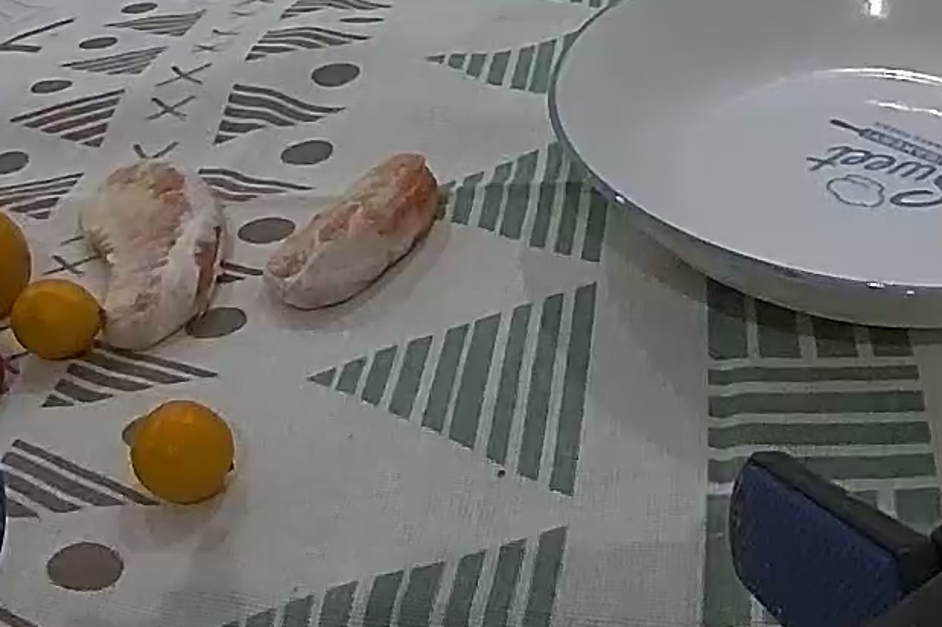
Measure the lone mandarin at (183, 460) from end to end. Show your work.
Actual size ≈ 2.6 cm
Opposite edges: (170, 400), (193, 506)
Size in pixels = √((193 - 170)² + (506 - 400)²) = 108 px
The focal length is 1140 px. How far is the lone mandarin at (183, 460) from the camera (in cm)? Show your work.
Distance from the camera = focal length · actual size / size in pixels = 1140 · 2.6 / 108 = 27.4 cm
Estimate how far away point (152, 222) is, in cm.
35.4
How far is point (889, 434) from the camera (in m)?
0.247
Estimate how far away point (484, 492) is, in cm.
25.7
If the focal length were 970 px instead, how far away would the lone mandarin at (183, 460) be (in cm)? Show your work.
Distance from the camera = focal length · actual size / size in pixels = 970 · 2.6 / 108 = 23.4 cm
